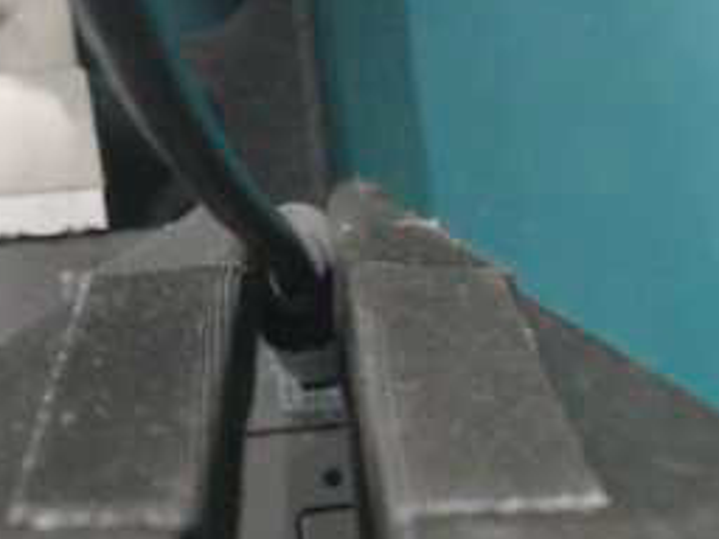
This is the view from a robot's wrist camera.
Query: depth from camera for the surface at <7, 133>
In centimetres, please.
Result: 18.7 cm
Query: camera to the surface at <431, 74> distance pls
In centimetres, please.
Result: 25.1 cm
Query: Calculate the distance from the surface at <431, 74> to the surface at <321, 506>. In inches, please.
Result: 3.2 in
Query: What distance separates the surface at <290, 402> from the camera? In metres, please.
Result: 0.191 m
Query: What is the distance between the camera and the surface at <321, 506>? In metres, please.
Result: 0.189 m
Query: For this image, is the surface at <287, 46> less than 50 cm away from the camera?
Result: yes
